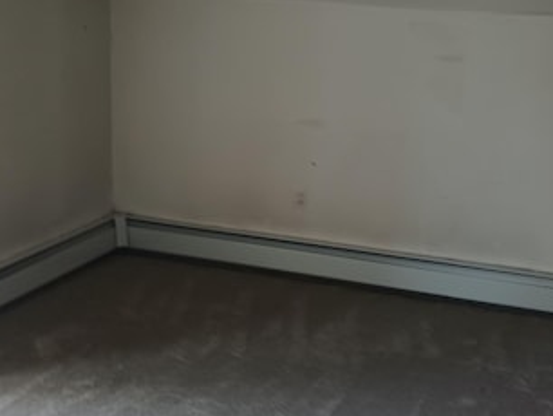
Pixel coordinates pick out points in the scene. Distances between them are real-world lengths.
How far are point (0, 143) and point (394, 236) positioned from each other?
186 cm

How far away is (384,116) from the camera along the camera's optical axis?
4.24m

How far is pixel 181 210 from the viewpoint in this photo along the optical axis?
477cm

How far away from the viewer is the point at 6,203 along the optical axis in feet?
13.2

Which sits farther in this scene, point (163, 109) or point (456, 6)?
point (163, 109)

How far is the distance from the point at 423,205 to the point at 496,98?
61 centimetres

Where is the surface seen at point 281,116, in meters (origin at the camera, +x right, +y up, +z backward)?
(0.02, 0.45, -4.46)

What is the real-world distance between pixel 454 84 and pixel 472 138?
260 millimetres

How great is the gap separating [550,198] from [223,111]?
5.42 ft

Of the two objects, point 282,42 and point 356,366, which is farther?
point 282,42

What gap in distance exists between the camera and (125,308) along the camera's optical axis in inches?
158

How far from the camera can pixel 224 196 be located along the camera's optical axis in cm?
467

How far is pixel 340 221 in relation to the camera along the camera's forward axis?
4437 mm

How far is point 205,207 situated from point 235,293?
668mm

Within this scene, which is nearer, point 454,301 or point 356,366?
point 356,366

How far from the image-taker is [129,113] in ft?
15.7

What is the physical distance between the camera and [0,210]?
401cm

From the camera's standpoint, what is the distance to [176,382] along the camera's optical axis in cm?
332

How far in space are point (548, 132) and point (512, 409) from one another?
4.42ft

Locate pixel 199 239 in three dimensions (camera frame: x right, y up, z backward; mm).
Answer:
(-398, -162, -4685)

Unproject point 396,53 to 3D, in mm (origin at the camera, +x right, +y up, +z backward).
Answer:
(555, 715, -4148)
